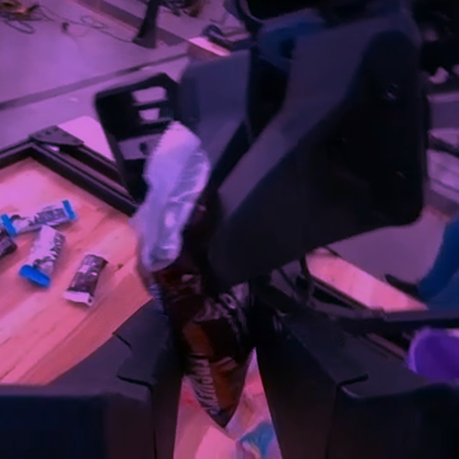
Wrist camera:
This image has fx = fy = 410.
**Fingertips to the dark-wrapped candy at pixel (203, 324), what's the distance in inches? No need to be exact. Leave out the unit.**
1

